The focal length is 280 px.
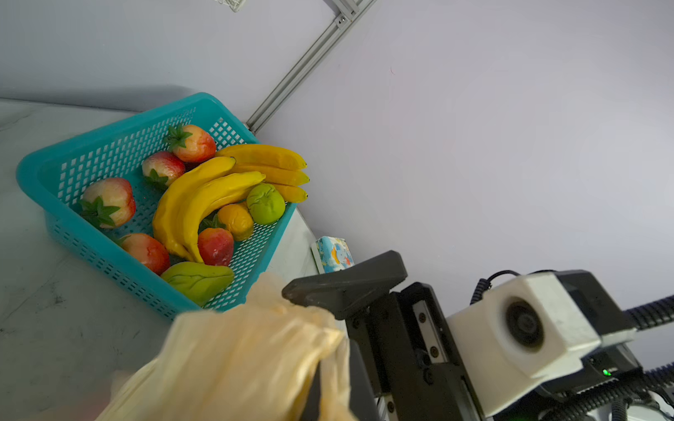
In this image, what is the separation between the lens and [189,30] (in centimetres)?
46.5

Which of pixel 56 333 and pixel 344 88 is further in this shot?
pixel 344 88

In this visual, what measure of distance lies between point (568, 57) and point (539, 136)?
0.465 ft

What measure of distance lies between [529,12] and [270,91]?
60.8 cm

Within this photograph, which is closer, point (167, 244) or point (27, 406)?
point (27, 406)

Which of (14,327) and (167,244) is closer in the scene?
(14,327)

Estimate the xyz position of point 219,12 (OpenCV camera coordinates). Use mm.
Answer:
(-200, -316, 468)

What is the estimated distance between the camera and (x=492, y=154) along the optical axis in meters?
0.60

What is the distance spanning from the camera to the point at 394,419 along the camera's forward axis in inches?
6.93

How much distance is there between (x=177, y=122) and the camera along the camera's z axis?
1.568ft

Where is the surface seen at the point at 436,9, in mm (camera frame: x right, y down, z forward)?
(216, -409, 588)

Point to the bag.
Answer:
(231, 375)

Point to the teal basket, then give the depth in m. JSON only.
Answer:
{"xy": [79, 147], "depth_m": 0.311}

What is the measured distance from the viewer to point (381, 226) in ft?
2.44

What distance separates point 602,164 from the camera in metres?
0.53

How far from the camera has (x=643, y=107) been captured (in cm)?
49.0

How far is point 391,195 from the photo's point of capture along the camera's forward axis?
716 mm

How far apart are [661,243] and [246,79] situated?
2.994 feet

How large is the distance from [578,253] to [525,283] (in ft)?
2.05
